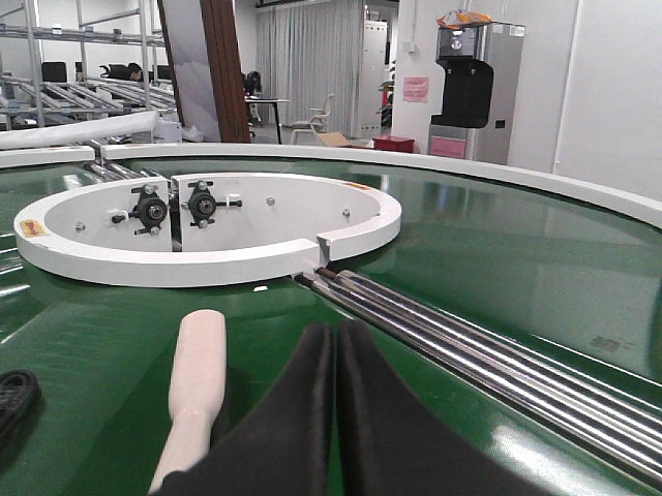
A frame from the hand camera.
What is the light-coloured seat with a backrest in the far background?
A chair
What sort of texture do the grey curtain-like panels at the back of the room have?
Vertical folds
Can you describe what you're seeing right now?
A green surface with a white ring-shaped structure, a bundle of long metal rods and a pale rounded object up close, with shelving, a desk and a chair in the room behind.
Out of pixel column 110, row 279 and pixel column 316, row 334, which one is the farther away?
pixel column 110, row 279
What's the distance to pixel column 508, row 184 from the camera position (inches)? Leave out the unit.
54.1
Work out how much farther pixel column 9, row 301 lies from the camera than the spot at pixel column 198, row 377 does. Give it in inches. Leave out the unit.
9.2
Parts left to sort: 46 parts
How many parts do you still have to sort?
I still have 46 parts to sort.
